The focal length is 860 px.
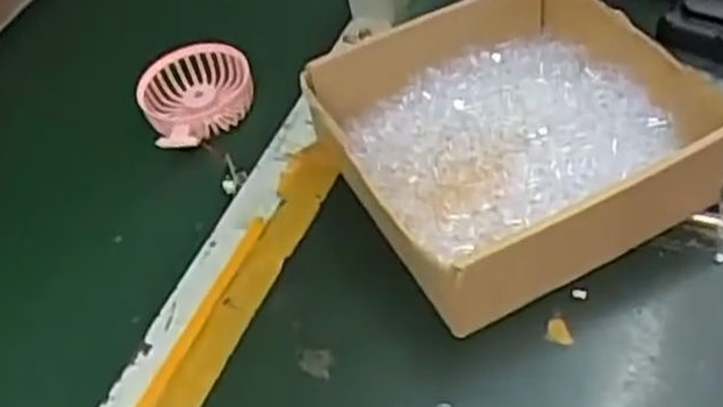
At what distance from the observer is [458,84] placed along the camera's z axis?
0.594 m

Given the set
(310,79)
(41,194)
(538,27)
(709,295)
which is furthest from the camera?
(41,194)

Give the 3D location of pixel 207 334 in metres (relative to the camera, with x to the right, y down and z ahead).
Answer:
(-0.093, 0.079, 0.520)

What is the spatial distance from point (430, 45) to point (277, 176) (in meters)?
0.140

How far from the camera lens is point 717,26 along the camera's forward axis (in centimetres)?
61.0

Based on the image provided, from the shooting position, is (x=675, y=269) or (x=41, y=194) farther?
(x=41, y=194)

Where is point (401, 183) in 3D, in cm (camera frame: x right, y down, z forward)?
(2.7, -1.3, 56.4)

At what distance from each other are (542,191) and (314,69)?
0.543ft

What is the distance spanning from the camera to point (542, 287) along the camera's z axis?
1.653 feet

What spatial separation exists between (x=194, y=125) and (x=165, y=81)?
0.053 metres

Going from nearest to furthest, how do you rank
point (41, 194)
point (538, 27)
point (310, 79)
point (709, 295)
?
1. point (709, 295)
2. point (310, 79)
3. point (538, 27)
4. point (41, 194)

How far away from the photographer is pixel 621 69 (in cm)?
56.8

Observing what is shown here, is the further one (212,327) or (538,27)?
(538,27)

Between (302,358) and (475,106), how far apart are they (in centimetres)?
21.2

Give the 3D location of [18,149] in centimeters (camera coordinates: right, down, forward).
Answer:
(-36.3, -5.7, 92.2)

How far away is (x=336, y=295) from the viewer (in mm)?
528

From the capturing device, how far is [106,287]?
3.349 feet

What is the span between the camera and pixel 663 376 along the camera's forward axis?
18.37 inches

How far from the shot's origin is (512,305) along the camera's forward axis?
500mm

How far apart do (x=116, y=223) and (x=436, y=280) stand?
600mm

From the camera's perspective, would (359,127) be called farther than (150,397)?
Yes

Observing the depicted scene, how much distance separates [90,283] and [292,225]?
0.535 meters

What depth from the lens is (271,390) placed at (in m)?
0.490
